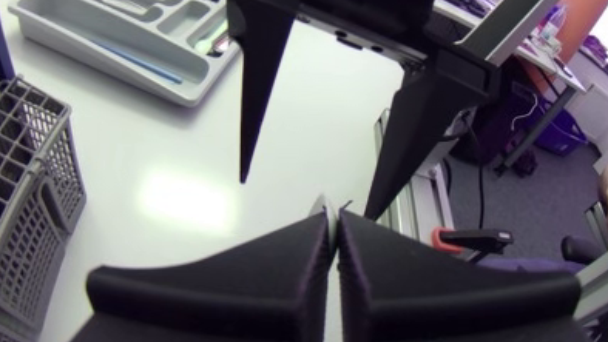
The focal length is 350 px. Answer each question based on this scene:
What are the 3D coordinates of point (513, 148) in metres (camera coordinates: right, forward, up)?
(1.250, 1.832, 0.104)

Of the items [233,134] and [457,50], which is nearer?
[457,50]

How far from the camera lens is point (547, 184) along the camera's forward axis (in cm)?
197.3

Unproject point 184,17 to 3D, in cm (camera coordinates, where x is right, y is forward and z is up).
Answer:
(-19.9, 50.5, 24.2)

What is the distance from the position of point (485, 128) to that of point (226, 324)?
6.209ft

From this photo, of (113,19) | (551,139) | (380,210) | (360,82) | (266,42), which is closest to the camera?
(266,42)

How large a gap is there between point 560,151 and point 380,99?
2.55m

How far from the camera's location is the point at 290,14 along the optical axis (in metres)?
0.13

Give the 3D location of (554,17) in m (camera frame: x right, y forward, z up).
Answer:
(1.336, 1.380, 0.785)

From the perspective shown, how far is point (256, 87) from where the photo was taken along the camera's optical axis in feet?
0.47

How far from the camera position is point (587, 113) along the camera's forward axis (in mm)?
2535

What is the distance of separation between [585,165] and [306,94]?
3.21 meters

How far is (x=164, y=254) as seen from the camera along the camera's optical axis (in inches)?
11.88

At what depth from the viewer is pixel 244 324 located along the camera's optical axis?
41mm

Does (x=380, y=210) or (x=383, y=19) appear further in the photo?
(x=380, y=210)

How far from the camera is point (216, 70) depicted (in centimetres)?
43.5

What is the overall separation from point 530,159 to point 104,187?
2.32 metres

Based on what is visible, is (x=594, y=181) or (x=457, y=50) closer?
(x=457, y=50)

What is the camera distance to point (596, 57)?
6.948ft

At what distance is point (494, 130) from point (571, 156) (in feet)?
5.12

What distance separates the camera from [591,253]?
66.1 cm

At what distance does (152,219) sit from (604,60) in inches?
134.82

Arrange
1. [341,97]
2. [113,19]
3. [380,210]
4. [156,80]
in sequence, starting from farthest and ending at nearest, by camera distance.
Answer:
[341,97] → [113,19] → [156,80] → [380,210]
